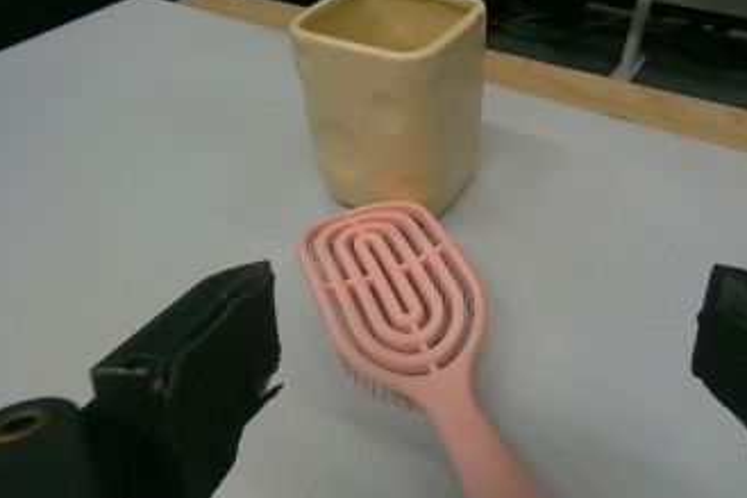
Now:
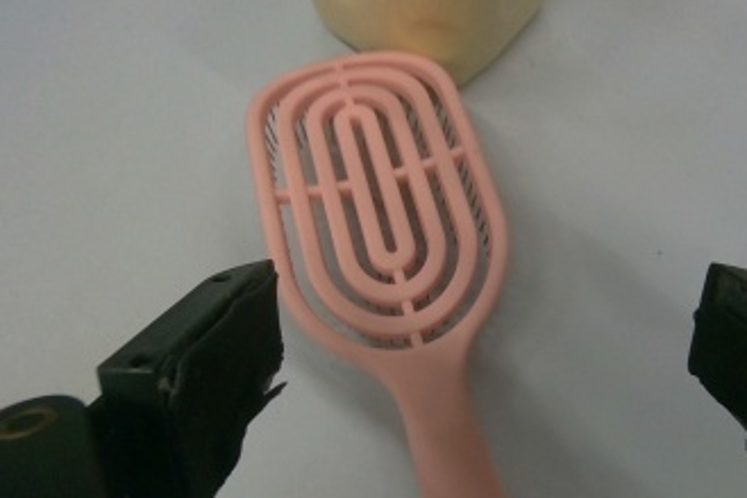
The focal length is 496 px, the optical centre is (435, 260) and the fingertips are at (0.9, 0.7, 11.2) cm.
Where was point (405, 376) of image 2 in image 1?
[430, 393]
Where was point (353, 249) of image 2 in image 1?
[380, 314]
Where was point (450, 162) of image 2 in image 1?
[436, 255]
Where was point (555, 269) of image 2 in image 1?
[520, 325]
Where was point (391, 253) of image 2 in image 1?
[407, 314]
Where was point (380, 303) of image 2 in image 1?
[405, 346]
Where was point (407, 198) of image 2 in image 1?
[412, 280]
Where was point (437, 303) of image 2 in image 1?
[443, 342]
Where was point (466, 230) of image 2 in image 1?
[455, 293]
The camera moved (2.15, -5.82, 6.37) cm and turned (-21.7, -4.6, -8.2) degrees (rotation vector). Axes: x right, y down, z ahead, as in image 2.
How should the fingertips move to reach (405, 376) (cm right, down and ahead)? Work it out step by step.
Same point in image 1: (430, 393)
Lens distortion: small
Without the rotation = (430, 393) rotated by (21.7, 4.6, 8.2) degrees = (465, 203)
Disparity in y = 203 - 376 = -173 px
Pixels from centre = 203 - 260 = -57 px
Depth = (focal length * move down - pixels from centre * move ahead) / disparity = (496 * (-5.82) - (-57) * 6.37) / (-173) = (-2886.72 - (-363.09)) / (-173) = -2523.63 / (-173) = 14.6 cm
Right of the camera = (x - centre x) * depth / focal length = (405 - 435) * 14.6 / 496 = -0.9 cm
Down from the camera = (y - centre y) * depth / focal length = (376 - 260) * 14.6 / 496 = 3.4 cm
Offset = (right, down, depth) - fingertips = (-0.9, 3.4, 14.6) - (0.9, 0.7, 11.2) = (-1.8, 2.7, 3.4) cm
Between the fingers? no
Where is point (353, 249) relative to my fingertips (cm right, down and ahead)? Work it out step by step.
Same point in image 1: (380, 314)
Lens distortion: small
Without the rotation = (380, 314) rotated by (21.7, 4.6, 8.2) degrees = (426, 117)
Disparity in y = 117 - 249 = -132 px
Pixels from centre = 117 - 260 = -143 px
Depth = (focal length * move down - pixels from centre * move ahead) / disparity = (496 * (-5.82) - (-143) * 6.37) / (-132) = (-2886.72 - (-910.91)) / (-132) = -1975.81 / (-132) = 15.0 cm
Right of the camera = (x - centre x) * depth / focal length = (353 - 435) * 15.0 / 496 = -2.5 cm
Down from the camera = (y - centre y) * depth / focal length = (249 - 260) * 15.0 / 496 = -0.3 cm
Offset = (right, down, depth) - fingertips = (-2.5, -0.3, 15.0) - (0.9, 0.7, 11.2) = (-3.4, -1.0, 3.8) cm
Between the fingers? no
